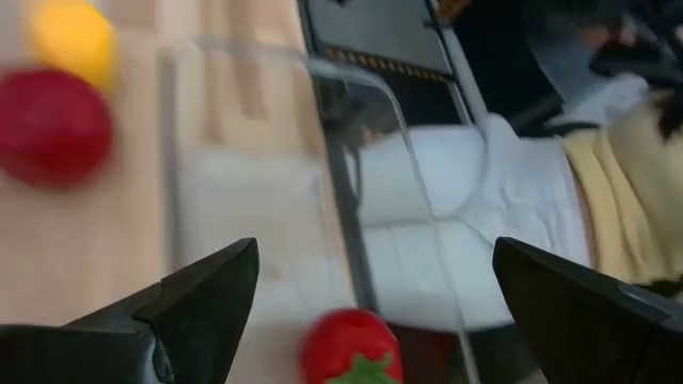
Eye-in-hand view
**After applying np.flipud to the image, which would appear higher, the fruit at <72, 36> or the red tomato at <56, 118>?**
the red tomato

**Was the camera aimed too far left to have the red tomato at <56, 118> centred?**
no

